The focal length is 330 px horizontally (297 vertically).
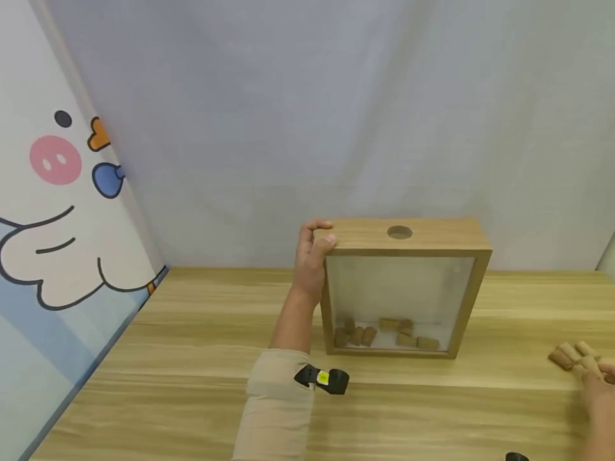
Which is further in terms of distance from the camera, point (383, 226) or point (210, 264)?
point (210, 264)

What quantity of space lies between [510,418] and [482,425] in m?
0.043

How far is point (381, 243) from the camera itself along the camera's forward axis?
0.416m

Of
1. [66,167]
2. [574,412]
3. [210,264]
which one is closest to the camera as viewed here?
[574,412]

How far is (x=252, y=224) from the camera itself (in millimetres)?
768

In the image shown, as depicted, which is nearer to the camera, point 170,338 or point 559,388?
point 559,388

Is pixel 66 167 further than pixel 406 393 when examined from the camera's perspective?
Yes

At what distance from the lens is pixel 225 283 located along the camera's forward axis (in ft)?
2.590

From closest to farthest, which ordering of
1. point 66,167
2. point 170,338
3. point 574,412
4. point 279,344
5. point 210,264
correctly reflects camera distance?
point 279,344, point 574,412, point 66,167, point 170,338, point 210,264

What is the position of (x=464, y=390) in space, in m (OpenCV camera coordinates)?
(0.245, 0.278, 0.491)

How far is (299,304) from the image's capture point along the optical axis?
40.8 cm

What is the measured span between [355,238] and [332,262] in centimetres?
14.5

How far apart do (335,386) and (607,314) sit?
571mm

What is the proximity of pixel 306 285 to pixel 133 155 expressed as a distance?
1.681ft

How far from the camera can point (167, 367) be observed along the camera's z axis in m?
0.587

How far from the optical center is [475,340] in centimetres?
56.7

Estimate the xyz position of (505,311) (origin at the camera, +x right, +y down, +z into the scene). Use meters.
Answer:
(0.389, 0.176, 0.614)

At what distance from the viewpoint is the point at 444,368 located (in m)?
0.525

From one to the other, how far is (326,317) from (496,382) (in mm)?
290

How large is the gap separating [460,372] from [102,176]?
2.459ft

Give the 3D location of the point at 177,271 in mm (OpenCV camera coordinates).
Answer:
(-322, 113, 840)

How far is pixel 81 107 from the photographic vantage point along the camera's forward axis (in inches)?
23.88

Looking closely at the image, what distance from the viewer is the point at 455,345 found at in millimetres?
521
